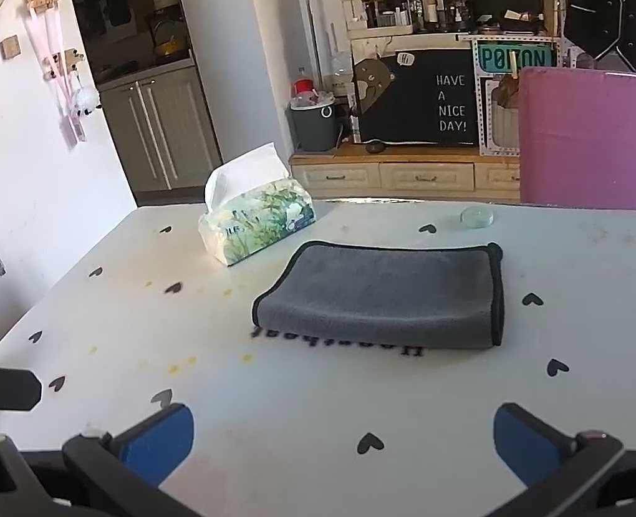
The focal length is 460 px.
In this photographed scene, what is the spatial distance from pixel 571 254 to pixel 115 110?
2.835 m

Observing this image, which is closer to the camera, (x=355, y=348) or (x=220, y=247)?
(x=355, y=348)

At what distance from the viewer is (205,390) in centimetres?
50.1

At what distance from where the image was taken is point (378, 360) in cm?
49.0

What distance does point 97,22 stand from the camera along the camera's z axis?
2830 millimetres

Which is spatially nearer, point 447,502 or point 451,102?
point 447,502

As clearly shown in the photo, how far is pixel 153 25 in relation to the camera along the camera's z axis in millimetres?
2370

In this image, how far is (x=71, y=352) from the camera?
606mm

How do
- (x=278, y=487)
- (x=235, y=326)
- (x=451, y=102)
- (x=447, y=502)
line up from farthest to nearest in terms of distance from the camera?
1. (x=451, y=102)
2. (x=235, y=326)
3. (x=278, y=487)
4. (x=447, y=502)

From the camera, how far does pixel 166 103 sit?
2546mm

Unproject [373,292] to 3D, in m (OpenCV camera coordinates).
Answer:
(0.069, 0.042, 0.571)

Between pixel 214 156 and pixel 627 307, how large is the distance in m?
2.491

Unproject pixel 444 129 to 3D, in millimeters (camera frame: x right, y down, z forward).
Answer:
(609, -640, 2156)

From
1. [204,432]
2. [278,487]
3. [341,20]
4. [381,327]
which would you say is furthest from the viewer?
[341,20]

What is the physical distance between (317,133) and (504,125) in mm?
973

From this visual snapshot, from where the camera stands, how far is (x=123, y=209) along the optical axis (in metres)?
1.472

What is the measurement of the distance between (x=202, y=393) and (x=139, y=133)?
2.622m

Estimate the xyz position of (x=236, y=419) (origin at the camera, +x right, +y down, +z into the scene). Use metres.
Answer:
(-0.087, 0.166, 0.458)

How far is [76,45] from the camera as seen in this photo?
3.909 feet

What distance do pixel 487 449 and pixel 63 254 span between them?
1.278m

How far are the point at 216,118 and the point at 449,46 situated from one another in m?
1.310

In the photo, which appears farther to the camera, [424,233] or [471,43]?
[471,43]

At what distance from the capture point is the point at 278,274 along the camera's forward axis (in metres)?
0.669
